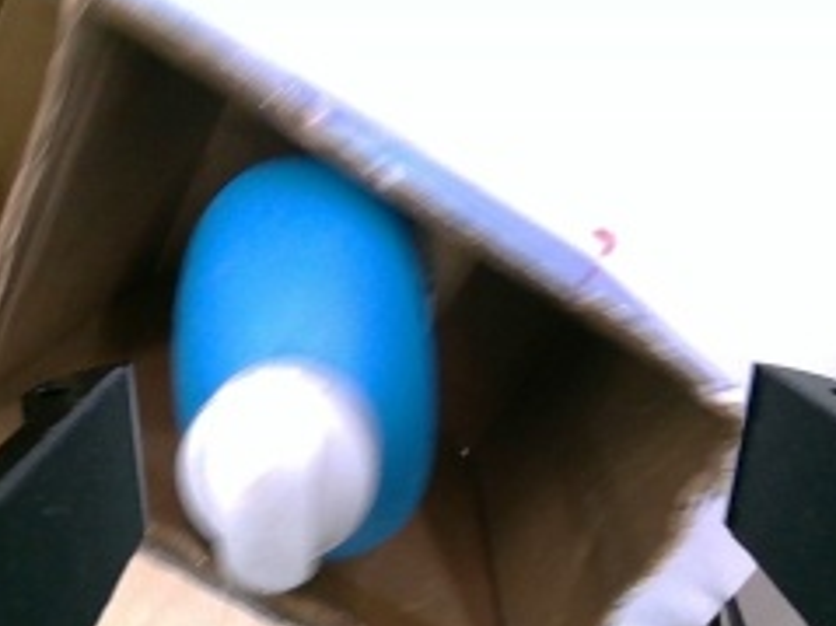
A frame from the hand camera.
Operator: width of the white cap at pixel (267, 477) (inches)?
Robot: About 1.3 in.
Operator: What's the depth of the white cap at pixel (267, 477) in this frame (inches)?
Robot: About 4.6 in.
